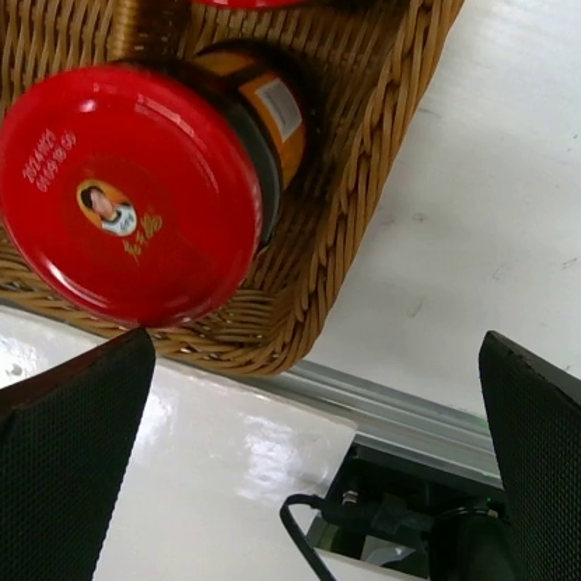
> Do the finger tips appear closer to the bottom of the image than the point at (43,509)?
No
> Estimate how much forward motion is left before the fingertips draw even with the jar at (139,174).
16 millimetres
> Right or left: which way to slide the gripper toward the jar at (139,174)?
Left
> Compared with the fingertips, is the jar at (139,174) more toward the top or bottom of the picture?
Top
